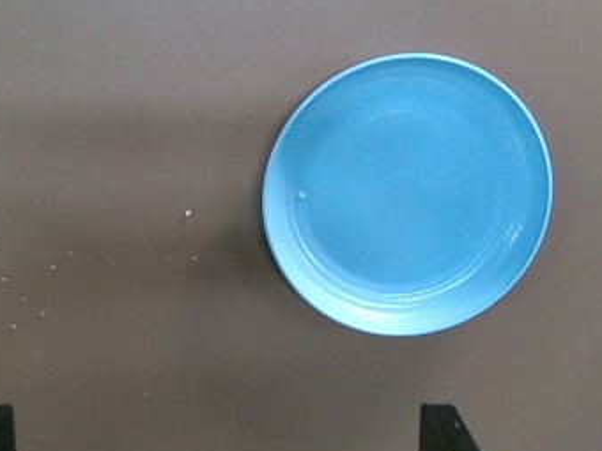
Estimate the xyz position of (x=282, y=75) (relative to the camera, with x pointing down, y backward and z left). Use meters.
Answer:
(-0.102, -0.459, 0.013)

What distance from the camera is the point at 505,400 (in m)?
0.554

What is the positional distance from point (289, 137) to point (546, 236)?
0.208 metres

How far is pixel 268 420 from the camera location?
0.536 metres

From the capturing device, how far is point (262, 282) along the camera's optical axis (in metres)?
0.502

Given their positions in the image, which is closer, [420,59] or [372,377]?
[420,59]

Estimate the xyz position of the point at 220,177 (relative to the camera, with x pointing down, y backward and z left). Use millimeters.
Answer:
(-34, -475, 56)

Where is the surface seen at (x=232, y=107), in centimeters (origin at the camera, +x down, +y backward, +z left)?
(-8.1, -46.1, 4.7)

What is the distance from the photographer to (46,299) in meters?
0.487

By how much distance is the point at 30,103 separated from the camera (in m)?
0.444

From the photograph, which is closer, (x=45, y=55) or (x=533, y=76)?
(x=45, y=55)

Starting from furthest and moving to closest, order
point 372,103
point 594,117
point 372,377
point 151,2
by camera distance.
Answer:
1. point 372,377
2. point 594,117
3. point 372,103
4. point 151,2

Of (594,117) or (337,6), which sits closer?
(337,6)

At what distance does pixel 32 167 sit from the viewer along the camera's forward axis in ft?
1.501

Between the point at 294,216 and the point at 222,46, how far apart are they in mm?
127

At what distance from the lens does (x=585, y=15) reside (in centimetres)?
47.1

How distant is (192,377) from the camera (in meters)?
0.518

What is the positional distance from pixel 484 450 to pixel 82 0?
45.2cm

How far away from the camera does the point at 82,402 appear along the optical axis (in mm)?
514

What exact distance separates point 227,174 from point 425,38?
0.165m

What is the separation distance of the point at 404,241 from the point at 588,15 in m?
0.202

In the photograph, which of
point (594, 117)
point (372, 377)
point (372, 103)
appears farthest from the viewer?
point (372, 377)

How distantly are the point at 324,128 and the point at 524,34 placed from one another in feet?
0.502
